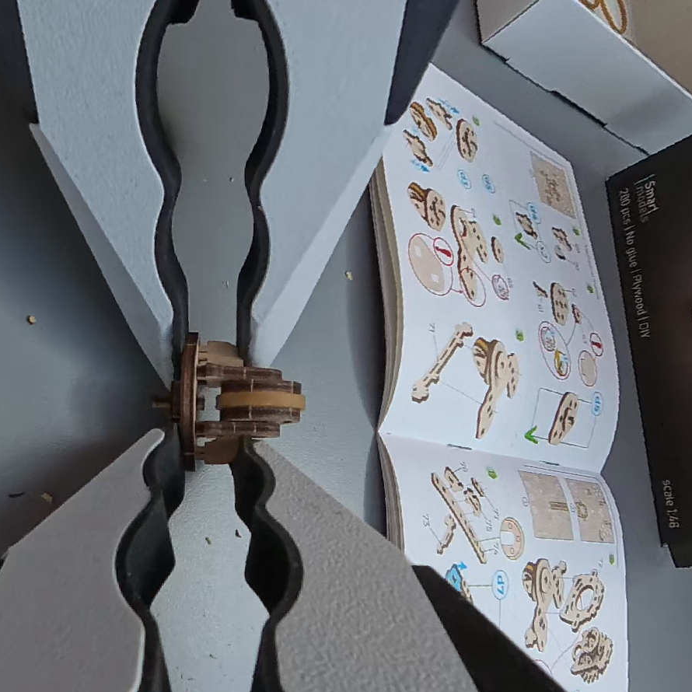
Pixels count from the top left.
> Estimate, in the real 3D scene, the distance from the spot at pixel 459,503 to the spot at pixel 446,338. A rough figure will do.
~5 centimeters
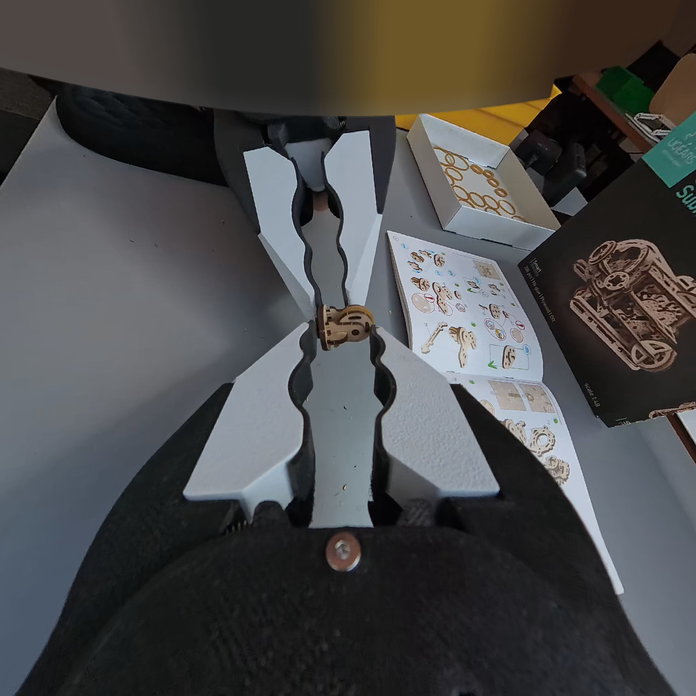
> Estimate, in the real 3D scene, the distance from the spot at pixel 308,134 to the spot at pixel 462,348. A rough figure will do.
~19 centimeters
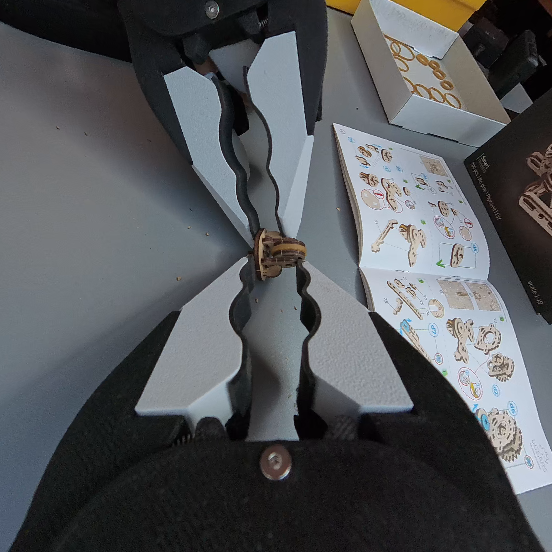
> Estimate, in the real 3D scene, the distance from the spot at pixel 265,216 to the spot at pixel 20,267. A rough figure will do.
~13 centimeters
